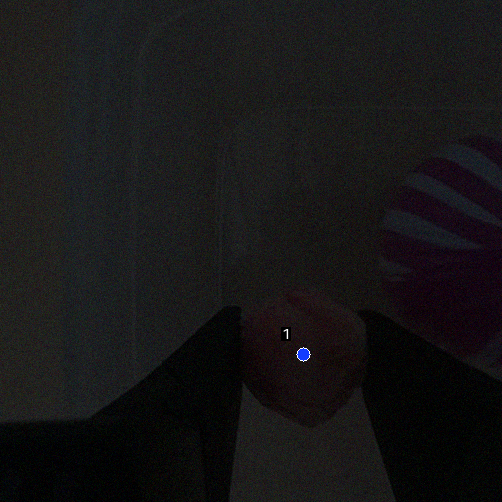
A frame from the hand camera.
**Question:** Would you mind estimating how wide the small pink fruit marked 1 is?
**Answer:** 2.7cm

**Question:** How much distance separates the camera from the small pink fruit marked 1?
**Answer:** 8.8cm

